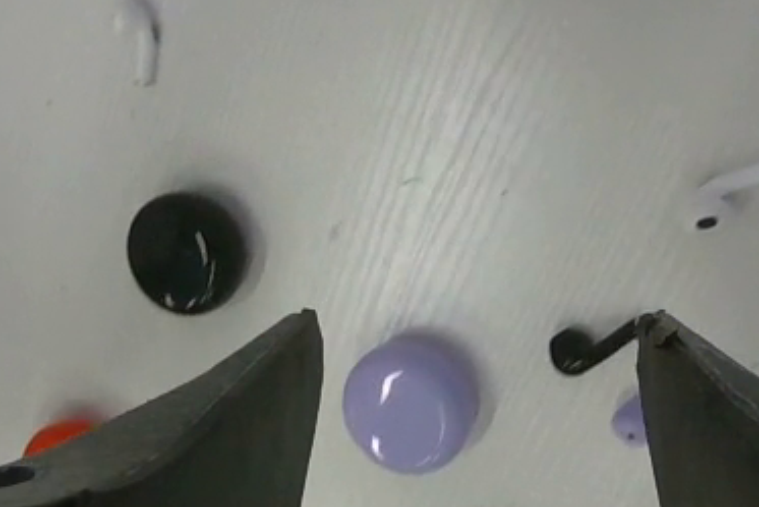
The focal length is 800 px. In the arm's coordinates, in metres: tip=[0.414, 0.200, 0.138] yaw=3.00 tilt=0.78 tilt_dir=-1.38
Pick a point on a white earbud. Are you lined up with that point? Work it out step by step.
White earbud: at (713, 204)
Where the gripper would land, going straight down: (596, 230)
Error right in the image ≈ 0.038 m
Error up in the image ≈ 0.010 m
Image right, in the arm's axes = (cos(yaw), sin(yaw)) = (cos(3.00), sin(3.00)) = (-0.990, 0.141)
Image up, in the arm's axes = (-sin(yaw), cos(yaw)) = (-0.141, -0.990)
Move = error right × image right + error up × image up = 0.038 × (-0.990, 0.141) + 0.010 × (-0.141, -0.990) = (-0.039, -0.005) m
New position = tip + move = (0.414, 0.200) + (-0.039, -0.005) = (0.375, 0.195) m
Distance to move = √((-0.039)² + (-0.005)²) = 0.039 m
Lined up (within 0.02 m)? 0.039 ≥ 0.02, so no
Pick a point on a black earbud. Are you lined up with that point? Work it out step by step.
Black earbud: at (576, 353)
Where the gripper would land, going straight down: (596, 230)
Error right in the image ≈ -0.004 m
Error up in the image ≈ -0.041 m
Image right, in the arm's axes = (cos(yaw), sin(yaw)) = (cos(3.00), sin(3.00)) = (-0.990, 0.141)
Image up, in the arm's axes = (-sin(yaw), cos(yaw)) = (-0.141, -0.990)
Move = error right × image right + error up × image up = -0.004 × (-0.990, 0.141) + (-0.041) × (-0.141, -0.990) = (0.010, 0.040) m
New position = tip + move = (0.414, 0.200) + (0.010, 0.040) = (0.424, 0.240) m
Distance to move = √(0.010² + 0.040²) = 0.041 m
Lined up (within 0.02 m)? 0.041 ≥ 0.02, so no
